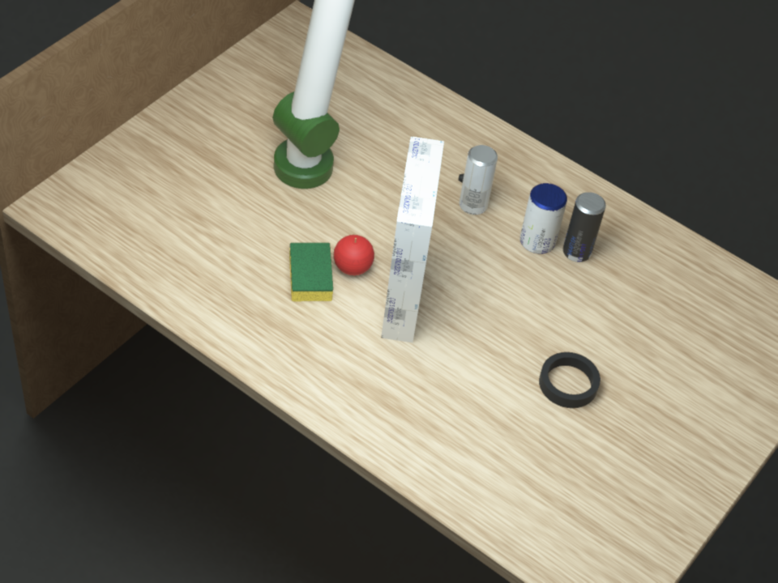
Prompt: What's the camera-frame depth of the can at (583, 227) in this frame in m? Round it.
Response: 2.5

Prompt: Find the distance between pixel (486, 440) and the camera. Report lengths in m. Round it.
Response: 2.3

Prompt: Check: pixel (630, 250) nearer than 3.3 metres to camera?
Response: Yep.

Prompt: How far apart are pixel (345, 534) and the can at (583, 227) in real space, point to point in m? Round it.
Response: 0.8

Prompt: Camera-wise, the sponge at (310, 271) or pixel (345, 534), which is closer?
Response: sponge at (310, 271)

